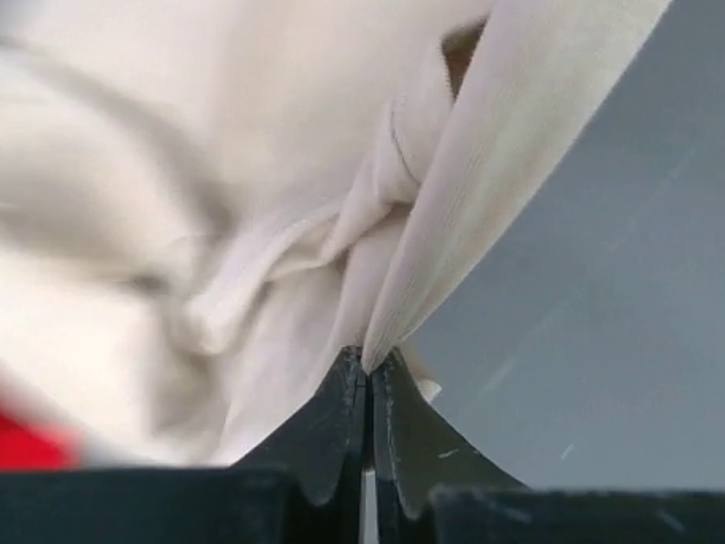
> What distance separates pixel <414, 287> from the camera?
Roughly 12.6 centimetres
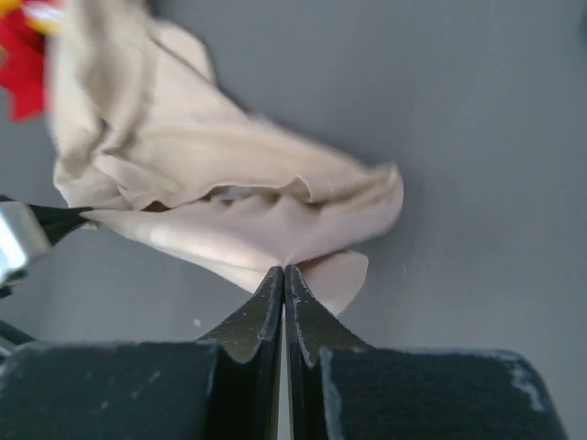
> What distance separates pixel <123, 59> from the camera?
Roughly 46.6 centimetres
